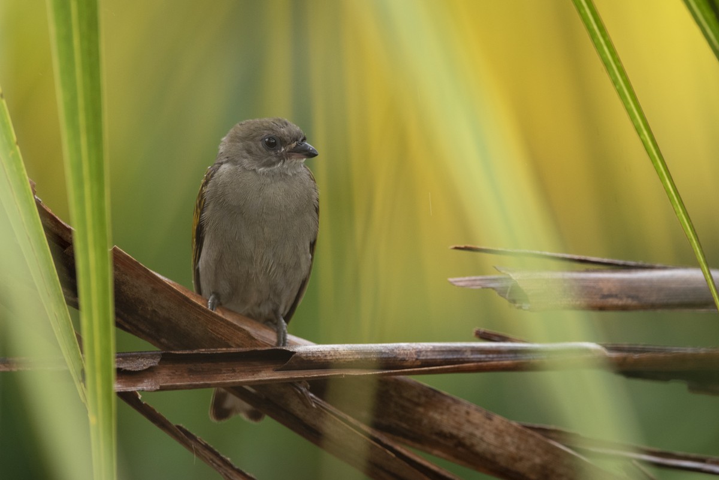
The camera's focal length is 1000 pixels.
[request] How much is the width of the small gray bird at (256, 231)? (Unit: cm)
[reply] 4.6 cm.
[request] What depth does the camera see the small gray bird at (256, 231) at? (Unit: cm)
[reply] 37.4 cm.
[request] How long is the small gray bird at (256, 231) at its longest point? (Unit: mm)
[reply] 113 mm.
